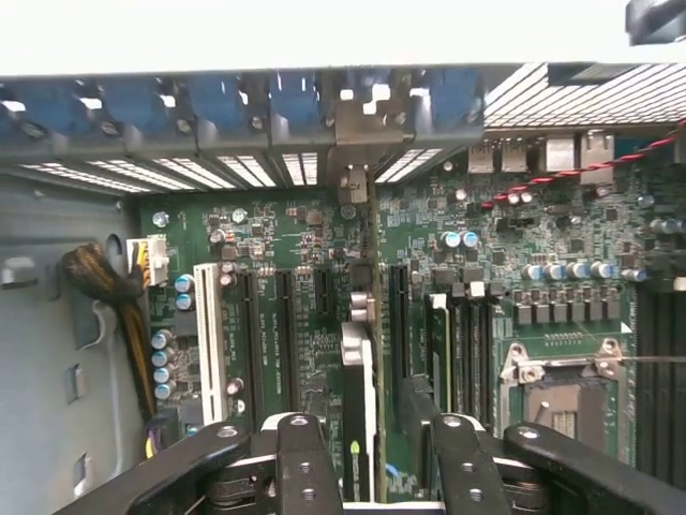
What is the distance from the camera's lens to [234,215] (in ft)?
0.74

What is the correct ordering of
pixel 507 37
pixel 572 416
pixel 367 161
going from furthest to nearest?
pixel 572 416 > pixel 367 161 > pixel 507 37

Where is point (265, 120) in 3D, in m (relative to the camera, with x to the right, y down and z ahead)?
(-0.021, -0.040, 0.118)

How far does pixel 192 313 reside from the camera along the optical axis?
223 millimetres

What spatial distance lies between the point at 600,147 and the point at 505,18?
15.9cm

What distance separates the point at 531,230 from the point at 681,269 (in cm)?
9.2

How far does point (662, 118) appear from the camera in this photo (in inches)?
7.66

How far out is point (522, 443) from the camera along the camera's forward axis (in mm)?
95

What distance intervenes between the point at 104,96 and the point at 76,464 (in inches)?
5.82

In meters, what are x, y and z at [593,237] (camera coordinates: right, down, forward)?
(0.144, -0.014, 0.239)

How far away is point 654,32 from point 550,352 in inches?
7.67

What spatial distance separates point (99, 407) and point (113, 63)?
0.540 ft

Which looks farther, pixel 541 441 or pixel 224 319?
pixel 224 319

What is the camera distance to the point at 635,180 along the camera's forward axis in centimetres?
23.9

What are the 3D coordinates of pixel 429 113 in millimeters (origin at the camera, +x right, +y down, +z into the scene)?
(25, -43, 120)

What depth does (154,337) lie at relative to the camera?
22.2 cm

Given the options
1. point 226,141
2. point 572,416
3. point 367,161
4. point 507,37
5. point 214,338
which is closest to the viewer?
point 507,37

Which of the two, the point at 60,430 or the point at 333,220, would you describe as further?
the point at 333,220

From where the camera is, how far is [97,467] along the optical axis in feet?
0.60

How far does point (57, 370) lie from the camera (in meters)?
0.16

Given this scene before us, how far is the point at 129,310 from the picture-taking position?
0.672ft

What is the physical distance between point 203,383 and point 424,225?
0.476 feet

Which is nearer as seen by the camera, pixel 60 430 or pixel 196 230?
pixel 60 430
